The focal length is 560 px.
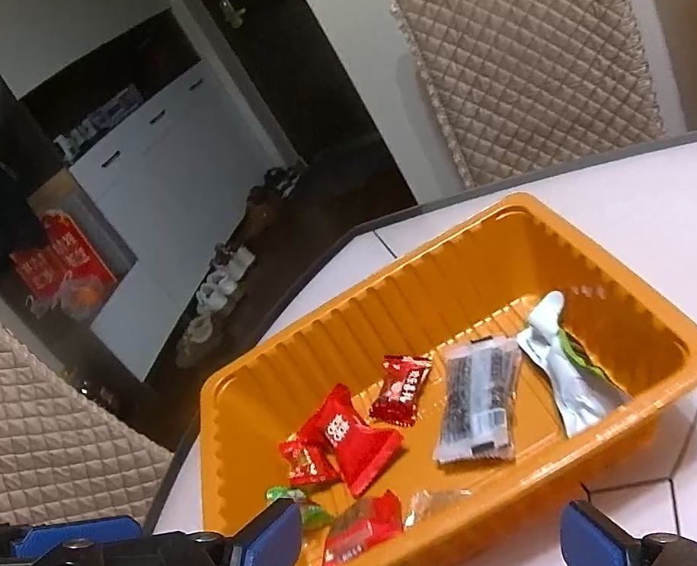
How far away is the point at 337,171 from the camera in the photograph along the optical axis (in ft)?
9.718

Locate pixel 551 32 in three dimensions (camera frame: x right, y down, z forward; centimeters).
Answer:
(35.3, -47.9, 93.9)

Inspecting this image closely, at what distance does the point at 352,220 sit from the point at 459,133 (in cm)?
132.9

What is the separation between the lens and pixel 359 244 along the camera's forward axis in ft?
1.949

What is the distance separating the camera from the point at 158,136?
2484mm

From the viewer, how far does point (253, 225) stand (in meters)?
2.781

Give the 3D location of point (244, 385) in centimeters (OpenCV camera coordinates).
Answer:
(-7.6, 7.1, 40.1)

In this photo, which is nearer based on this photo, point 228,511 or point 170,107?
point 228,511

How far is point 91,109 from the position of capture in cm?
227.4

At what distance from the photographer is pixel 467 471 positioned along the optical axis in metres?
0.307

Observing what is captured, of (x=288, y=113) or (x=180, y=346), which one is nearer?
(x=180, y=346)

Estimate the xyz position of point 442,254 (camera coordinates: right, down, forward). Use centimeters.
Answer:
(6.3, -2.0, 38.6)

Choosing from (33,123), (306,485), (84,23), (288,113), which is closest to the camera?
(306,485)

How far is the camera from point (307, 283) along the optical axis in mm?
584

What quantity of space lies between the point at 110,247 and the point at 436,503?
2137 millimetres

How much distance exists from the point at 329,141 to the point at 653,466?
307.7 centimetres

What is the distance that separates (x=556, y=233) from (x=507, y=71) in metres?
0.793

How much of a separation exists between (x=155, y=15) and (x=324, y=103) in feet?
3.473

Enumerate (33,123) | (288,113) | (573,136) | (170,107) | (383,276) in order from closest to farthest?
(383,276) < (573,136) < (33,123) < (170,107) < (288,113)

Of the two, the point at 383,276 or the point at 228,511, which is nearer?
the point at 228,511

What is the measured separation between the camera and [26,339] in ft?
6.909

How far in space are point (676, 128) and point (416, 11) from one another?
67.6cm

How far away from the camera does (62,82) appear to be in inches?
83.27
